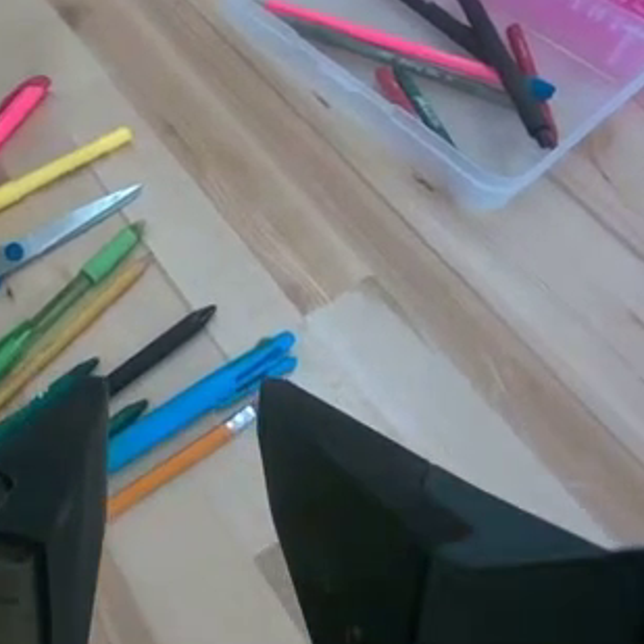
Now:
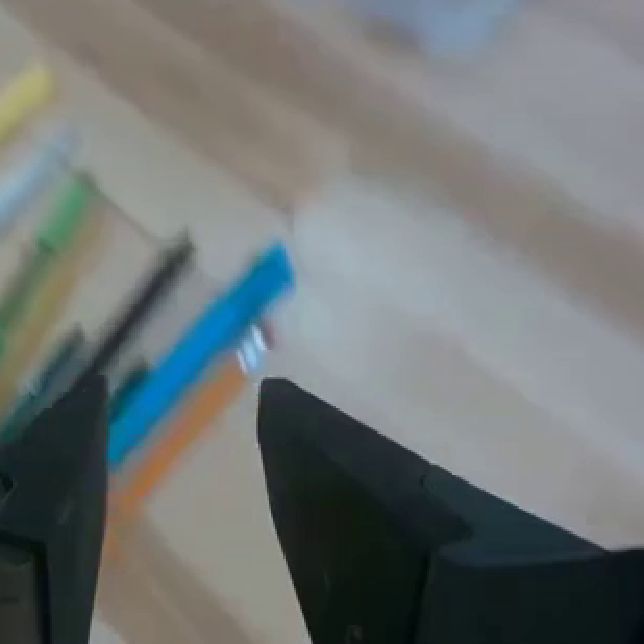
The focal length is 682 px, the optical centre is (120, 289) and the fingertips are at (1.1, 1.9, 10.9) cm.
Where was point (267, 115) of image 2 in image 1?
[308, 225]
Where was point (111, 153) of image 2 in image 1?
[167, 217]
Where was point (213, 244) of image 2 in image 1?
[232, 322]
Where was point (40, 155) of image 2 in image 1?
[106, 200]
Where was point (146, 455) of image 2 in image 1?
[135, 478]
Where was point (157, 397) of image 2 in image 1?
[152, 432]
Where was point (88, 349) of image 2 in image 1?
[100, 373]
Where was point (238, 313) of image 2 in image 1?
[239, 381]
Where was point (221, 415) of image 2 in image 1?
[202, 465]
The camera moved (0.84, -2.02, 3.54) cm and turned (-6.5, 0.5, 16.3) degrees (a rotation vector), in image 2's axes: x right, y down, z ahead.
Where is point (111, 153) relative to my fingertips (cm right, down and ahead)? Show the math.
In image 1: (167, 217)
Lens distortion: small
Without the rotation = (167, 217) rotated by (6.5, -0.5, -16.3) degrees = (128, 129)
Shift in y = 129 − 153 = -24 px
Pixels from centre = 129 − 289 = -160 px
Depth = (focal length × move down − pixels from centre × move ahead) / shift = (682 × (-2.02) − (-160) × 3.54) / (-24) = (-1377.64 − (-566.4)) / (-24) = -811.24 / (-24) = 33.8 cm
Right of the camera = (x − centre x) × depth / focal length = (111 − 120) × 33.8 / 682 = -0.4 cm
Down from the camera = (y − centre y) × depth / focal length = (153 − 289) × 33.8 / 682 = -6.7 cm
From the fingertips = (right, down, depth) − fingertips = (-0.4, -6.7, 33.8) − (1.1, 1.9, 10.9) = (-1.5, -8.6, 22.9) cm
If I closed now, would that point be between the fingertips? no
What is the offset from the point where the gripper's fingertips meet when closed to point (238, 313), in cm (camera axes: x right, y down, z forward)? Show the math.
In image 1: (239, 381)
Lens distortion: small
Without the rotation = (239, 381) rotated by (6.5, -0.5, -16.3) degrees = (242, 268)
Shift in y = 268 − 313 = -45 px
Pixels from centre = 268 − 289 = -21 px
Depth = (focal length × move down − pixels from centre × move ahead) / shift = (682 × (-2.02) − (-21) × 3.54) / (-45) = (-1377.64 − (-74.34)) / (-45) = -1303.3 / (-45) = 29.0 cm
Right of the camera = (x − centre x) × depth / focal length = (238 − 120) × 29.0 / 682 = 5.0 cm
Down from the camera = (y − centre y) × depth / focal length = (313 − 289) × 29.0 / 682 = 1.0 cm
From the fingertips = (right, down, depth) − fingertips = (5.0, 1.0, 29.0) − (1.1, 1.9, 10.9) = (3.9, -0.9, 18.1) cm
If I closed now, would that point be between the fingertips? no
